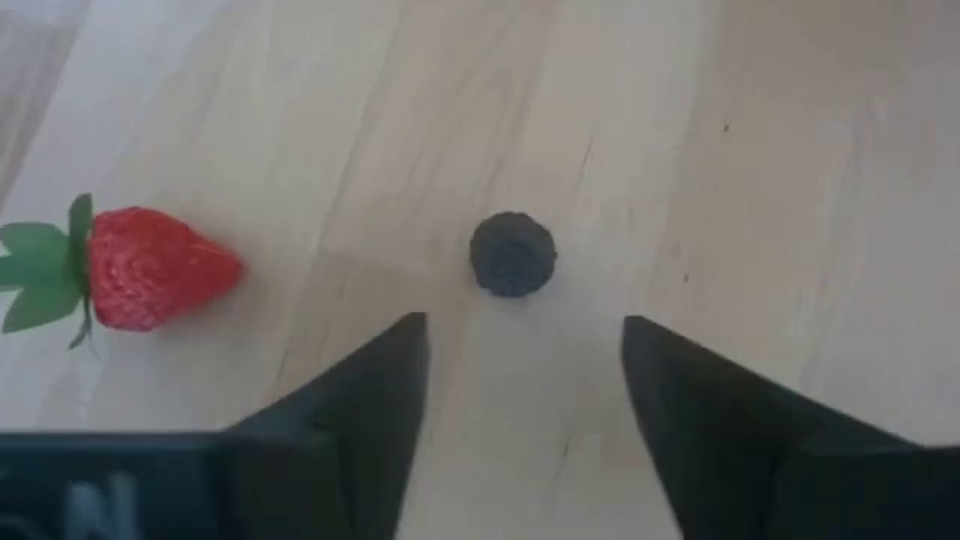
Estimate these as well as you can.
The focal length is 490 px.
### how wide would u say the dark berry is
about 2.2 centimetres

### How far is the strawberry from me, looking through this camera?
about 11.3 centimetres

